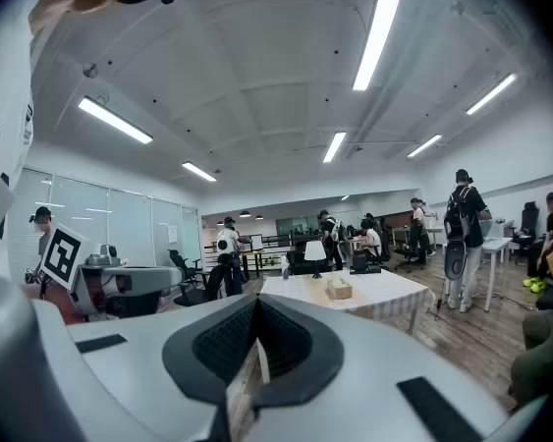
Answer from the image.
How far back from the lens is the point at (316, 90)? roughly 7 feet
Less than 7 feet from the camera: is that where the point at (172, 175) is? no
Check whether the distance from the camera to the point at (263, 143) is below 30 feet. yes
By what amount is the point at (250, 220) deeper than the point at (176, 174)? roughly 8 feet
